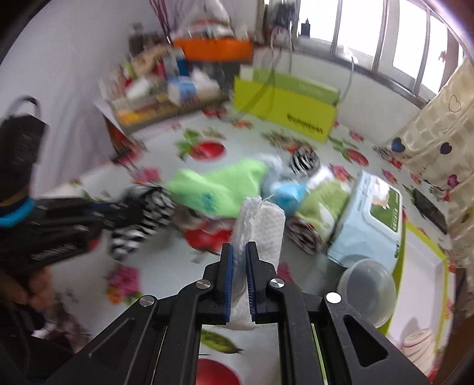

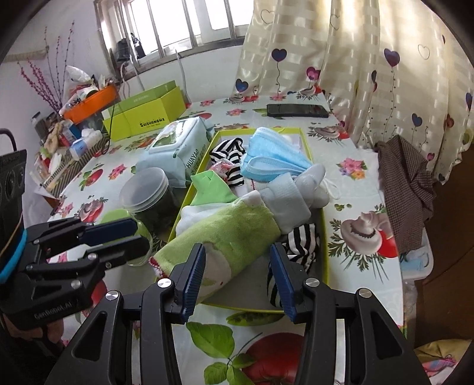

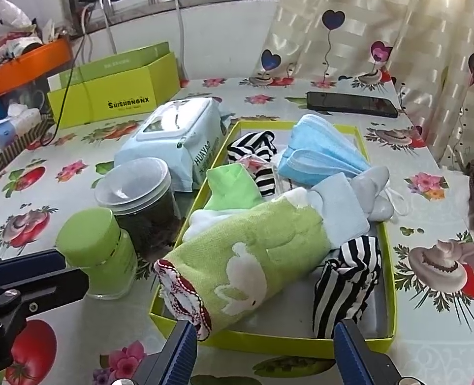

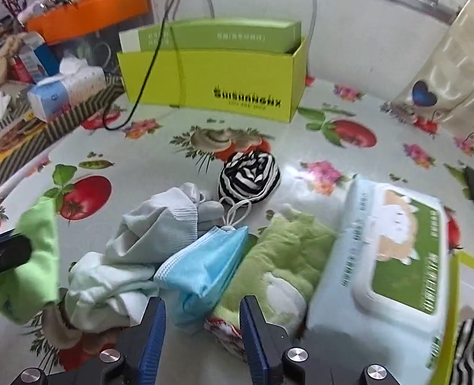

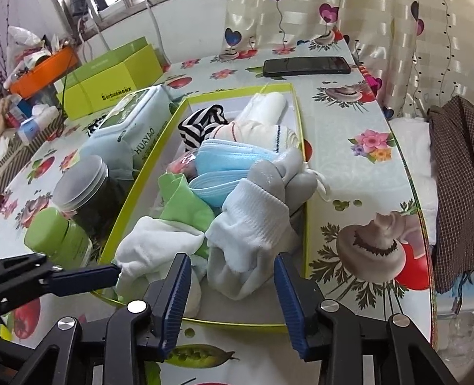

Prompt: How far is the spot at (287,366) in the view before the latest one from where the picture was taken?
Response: Roughly 7.0 cm

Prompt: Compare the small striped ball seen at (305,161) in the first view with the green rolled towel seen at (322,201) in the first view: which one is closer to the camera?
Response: The green rolled towel

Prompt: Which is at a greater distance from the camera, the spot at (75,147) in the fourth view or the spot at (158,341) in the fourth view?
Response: The spot at (75,147) in the fourth view

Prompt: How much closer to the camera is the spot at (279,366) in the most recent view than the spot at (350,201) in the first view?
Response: 8.2 cm

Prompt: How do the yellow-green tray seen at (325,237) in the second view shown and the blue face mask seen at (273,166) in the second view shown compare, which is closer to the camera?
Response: The yellow-green tray

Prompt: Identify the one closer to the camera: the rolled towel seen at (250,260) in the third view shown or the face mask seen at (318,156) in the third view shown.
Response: The rolled towel

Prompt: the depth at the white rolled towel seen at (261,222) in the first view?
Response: Roughly 13.3 cm

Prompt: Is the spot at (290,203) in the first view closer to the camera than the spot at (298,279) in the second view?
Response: No

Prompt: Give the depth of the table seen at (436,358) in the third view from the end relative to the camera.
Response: Roughly 14.9 cm

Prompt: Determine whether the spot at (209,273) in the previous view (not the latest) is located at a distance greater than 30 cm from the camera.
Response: No

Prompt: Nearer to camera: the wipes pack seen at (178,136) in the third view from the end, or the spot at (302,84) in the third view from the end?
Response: The wipes pack seen at (178,136) in the third view from the end

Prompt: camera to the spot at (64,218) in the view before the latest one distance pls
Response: Roughly 24.4 cm

